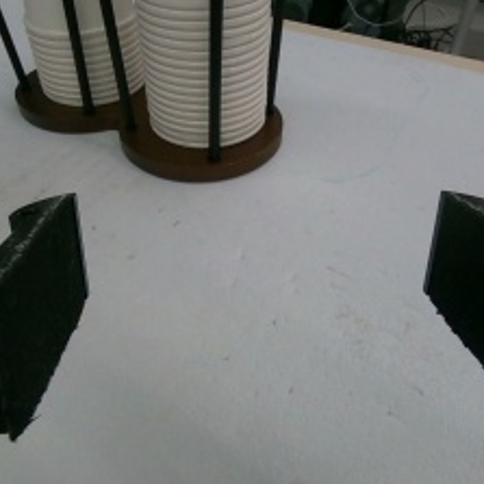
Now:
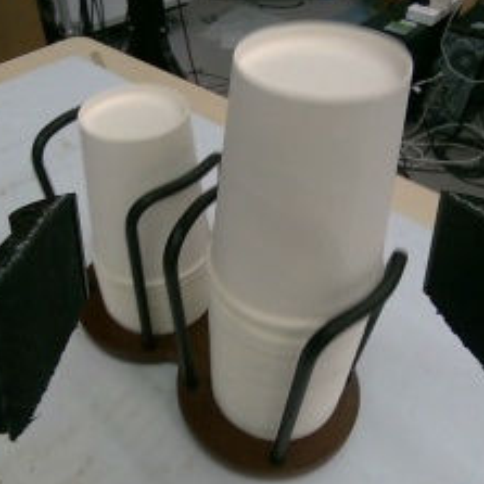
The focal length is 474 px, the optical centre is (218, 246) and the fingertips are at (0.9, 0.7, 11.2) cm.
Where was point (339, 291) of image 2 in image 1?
out of view
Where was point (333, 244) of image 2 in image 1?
out of view
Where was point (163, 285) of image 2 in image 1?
[102, 34]
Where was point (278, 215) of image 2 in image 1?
out of view
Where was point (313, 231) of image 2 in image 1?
out of view
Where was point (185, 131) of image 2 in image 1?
out of view
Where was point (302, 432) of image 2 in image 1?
[234, 140]
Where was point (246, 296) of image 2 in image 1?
out of view
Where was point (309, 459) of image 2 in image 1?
[244, 165]
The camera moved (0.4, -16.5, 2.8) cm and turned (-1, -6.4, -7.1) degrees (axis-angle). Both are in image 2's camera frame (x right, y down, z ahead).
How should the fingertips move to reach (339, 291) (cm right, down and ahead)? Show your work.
Match in image 1: out of view, so can't triangulate
Estimated depth ~ 17.4 cm
Right of the camera = (x - centre x) * depth / focal length = (339 - 218) * 17.4 / 474 = 4.4 cm
Down from the camera = (y - centre y) * depth / focal length = (291 - 246) * 17.4 / 474 = 1.7 cm
From the fingertips = (right, down, depth) - fingertips = (4.4, 1.7, 17.4) - (0.9, 0.7, 11.2) = (3.5, 1.0, 6.2) cm
Is that point where the fingertips would close? no
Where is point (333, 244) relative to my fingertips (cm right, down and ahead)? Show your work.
Match in image 1: out of view, so can't triangulate
Estimated depth ~ 15.9 cm
Right of the camera = (x - centre x) * depth / focal length = (333 - 218) * 15.9 / 474 = 3.9 cm
Down from the camera = (y - centre y) * depth / focal length = (244 - 246) * 15.9 / 474 = -0.1 cm
From the fingertips = (right, down, depth) - fingertips = (3.9, -0.1, 15.9) - (0.9, 0.7, 11.2) = (3.0, -0.8, 4.7) cm
Is that point where the fingertips would close? no
